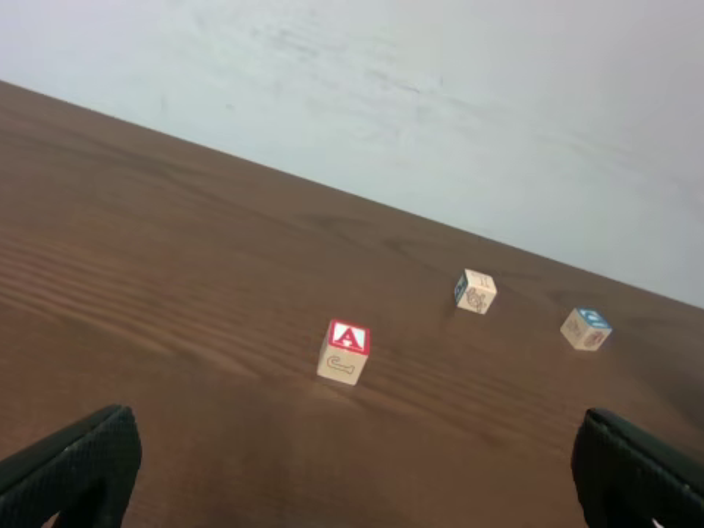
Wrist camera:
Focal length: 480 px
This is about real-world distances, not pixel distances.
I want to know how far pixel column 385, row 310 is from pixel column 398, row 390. 3.7 inches
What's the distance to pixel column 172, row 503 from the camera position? 9.3 inches
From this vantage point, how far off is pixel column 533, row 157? 24.0 inches
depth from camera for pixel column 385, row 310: 16.9 inches
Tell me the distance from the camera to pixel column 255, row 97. 23.5 inches
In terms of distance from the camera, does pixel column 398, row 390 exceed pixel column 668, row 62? no
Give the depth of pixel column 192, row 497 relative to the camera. 9.5 inches
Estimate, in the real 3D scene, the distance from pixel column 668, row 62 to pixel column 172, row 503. 26.0 inches
